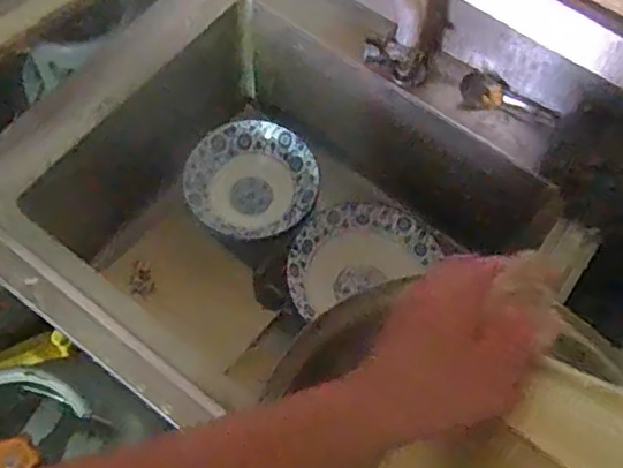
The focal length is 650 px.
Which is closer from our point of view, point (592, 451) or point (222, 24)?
point (592, 451)

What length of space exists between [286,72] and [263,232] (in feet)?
0.76

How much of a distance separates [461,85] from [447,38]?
0.206 feet

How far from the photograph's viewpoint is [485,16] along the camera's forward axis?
78.2 centimetres

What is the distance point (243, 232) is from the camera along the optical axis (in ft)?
3.04

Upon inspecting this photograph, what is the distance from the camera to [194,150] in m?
0.96

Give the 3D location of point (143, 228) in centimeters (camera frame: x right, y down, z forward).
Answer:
(-25.1, -0.8, 96.0)

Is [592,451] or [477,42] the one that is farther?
[477,42]

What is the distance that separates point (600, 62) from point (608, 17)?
0.162 ft

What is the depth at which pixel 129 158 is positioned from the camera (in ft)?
2.98

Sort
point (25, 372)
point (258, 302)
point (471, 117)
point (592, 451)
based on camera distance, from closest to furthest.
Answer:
1. point (592, 451)
2. point (25, 372)
3. point (471, 117)
4. point (258, 302)

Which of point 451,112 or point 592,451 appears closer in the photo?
point 592,451

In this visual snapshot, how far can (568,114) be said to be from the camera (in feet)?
2.56

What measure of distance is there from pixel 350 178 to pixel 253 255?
18.0 cm

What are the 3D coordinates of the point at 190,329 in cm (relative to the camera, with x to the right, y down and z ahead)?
(-17.0, 13.4, 90.7)

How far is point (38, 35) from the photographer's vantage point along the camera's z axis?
848 millimetres

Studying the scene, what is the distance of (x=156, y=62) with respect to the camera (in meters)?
0.83

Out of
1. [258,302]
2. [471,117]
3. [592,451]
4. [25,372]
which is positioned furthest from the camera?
[258,302]

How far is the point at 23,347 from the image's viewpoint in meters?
1.14

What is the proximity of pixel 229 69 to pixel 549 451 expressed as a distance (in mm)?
782

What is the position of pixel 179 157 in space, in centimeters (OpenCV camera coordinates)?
(-20.3, -11.7, 98.6)

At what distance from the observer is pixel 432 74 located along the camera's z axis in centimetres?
83.3

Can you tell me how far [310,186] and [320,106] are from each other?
119mm
